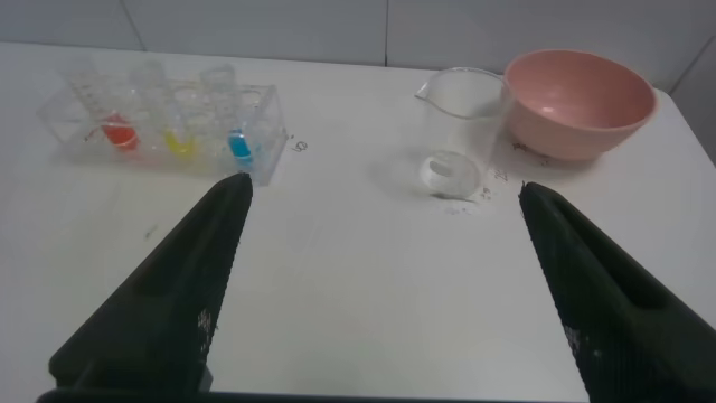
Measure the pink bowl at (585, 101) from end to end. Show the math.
Physical span: about 14.1 cm
Endpoints: (510, 105), (655, 105)
Span in pixels = 655 - 510 = 145 px
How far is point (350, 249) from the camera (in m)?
0.346
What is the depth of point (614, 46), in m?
0.470
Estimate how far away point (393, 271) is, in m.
0.330
